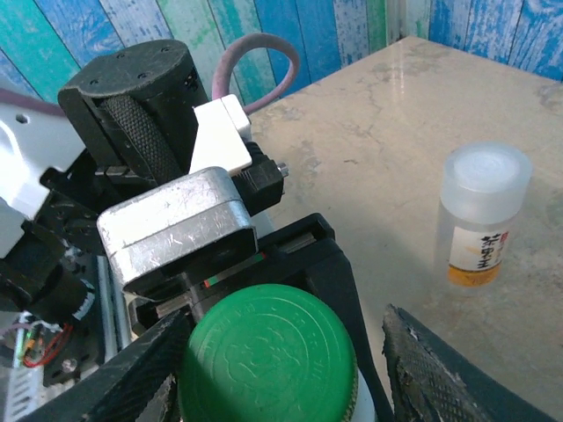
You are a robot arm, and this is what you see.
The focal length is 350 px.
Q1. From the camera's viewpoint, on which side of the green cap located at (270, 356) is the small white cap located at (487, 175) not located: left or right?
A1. left

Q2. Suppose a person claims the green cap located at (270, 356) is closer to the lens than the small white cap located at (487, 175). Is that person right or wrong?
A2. right

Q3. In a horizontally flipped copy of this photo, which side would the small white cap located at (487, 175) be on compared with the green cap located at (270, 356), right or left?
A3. left

